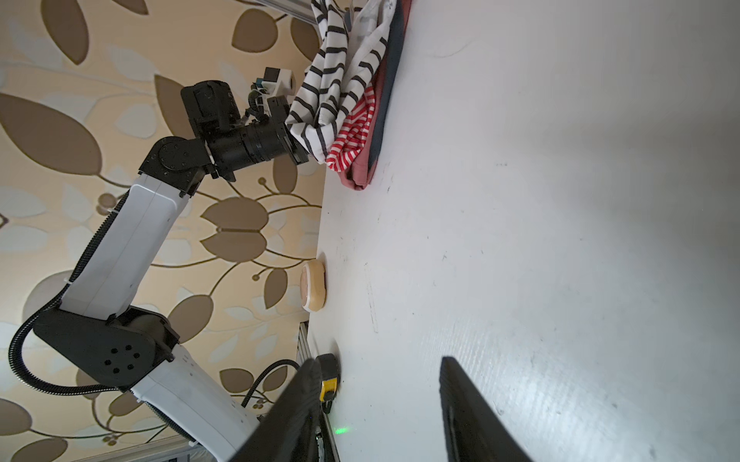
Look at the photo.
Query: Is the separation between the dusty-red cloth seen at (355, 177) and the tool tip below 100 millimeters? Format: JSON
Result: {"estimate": false}
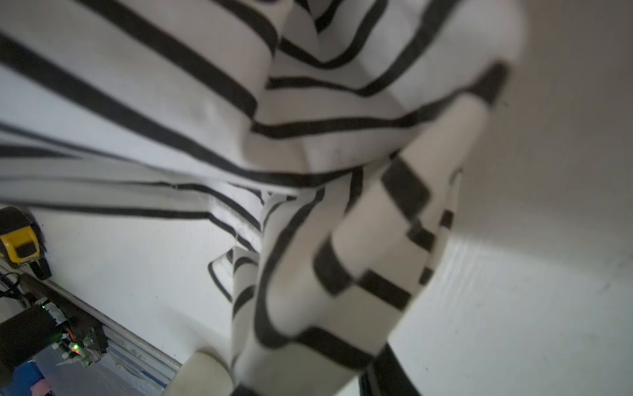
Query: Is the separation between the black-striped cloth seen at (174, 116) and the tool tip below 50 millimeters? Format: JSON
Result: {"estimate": false}
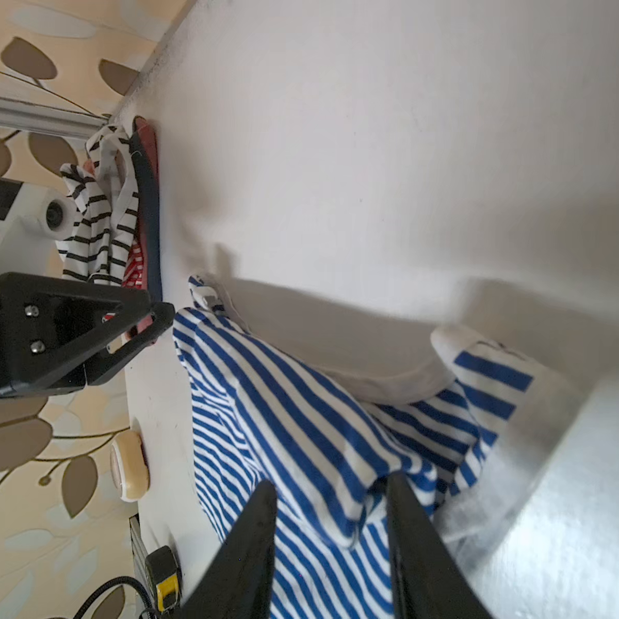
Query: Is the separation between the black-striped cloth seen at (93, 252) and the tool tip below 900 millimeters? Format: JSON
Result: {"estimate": true}
